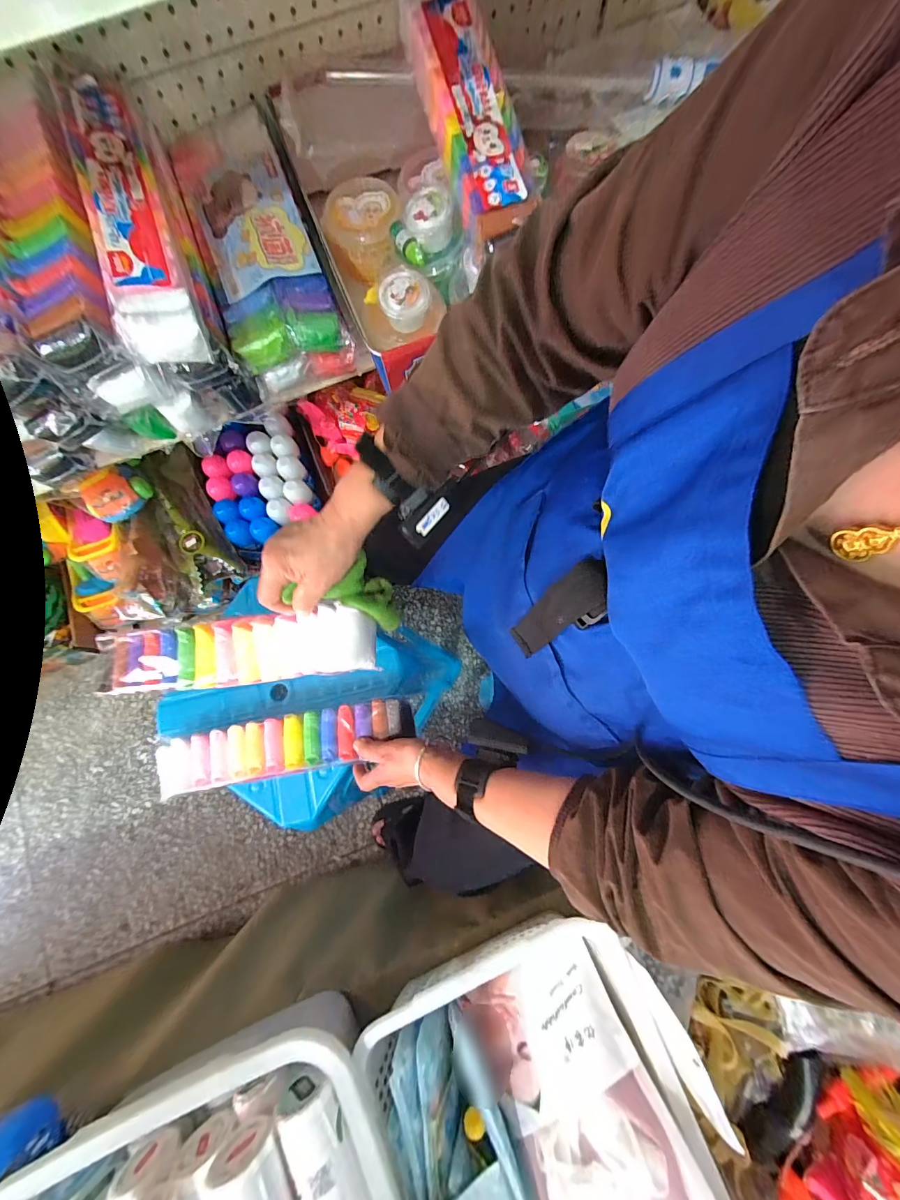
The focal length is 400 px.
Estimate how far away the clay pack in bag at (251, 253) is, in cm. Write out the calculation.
Endpoints: (200, 127), (308, 392)
Physical size ≈ 36.9 cm
Size in the image = √((308 − 200)² + (392 − 127)²) = 286 px
Depth = focal length × physical size / size in the image = 400 × 36.9 / 286 = 51.6 cm
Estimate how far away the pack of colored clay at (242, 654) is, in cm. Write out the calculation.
Endpoints: (110, 668), (376, 633)
Physical size ≈ 27.9 cm
Size in the image = √((376 − 110)² + (668 − 633)²) = 268 px
Depth = focal length × physical size / size in the image = 400 × 27.9 / 268 = 41.6 cm
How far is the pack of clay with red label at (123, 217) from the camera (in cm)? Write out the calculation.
Endpoints: (84, 70), (172, 366)
Physical size ≈ 31.0 cm
Size in the image = √((172 − 84)² + (366 − 70)²) = 309 px
Depth = focal length × physical size / size in the image = 400 × 31.0 / 309 = 40.1 cm
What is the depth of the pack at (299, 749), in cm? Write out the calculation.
Endpoints: (156, 772), (408, 720)
Physical size ≈ 32.9 cm
Size in the image = √((408 − 156)² + (772 − 720)²) = 257 px
Depth = focal length × physical size / size in the image = 400 × 32.9 / 257 = 51.2 cm
